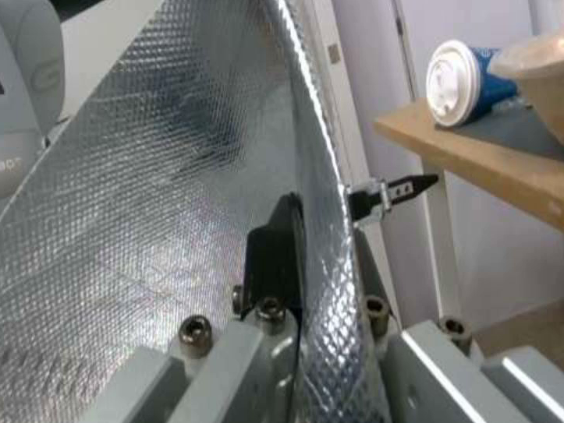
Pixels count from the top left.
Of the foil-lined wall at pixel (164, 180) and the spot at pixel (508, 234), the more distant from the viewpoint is the spot at pixel (508, 234).
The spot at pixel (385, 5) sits 1.131 metres from the camera.
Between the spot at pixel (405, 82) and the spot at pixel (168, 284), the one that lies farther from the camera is the spot at pixel (405, 82).
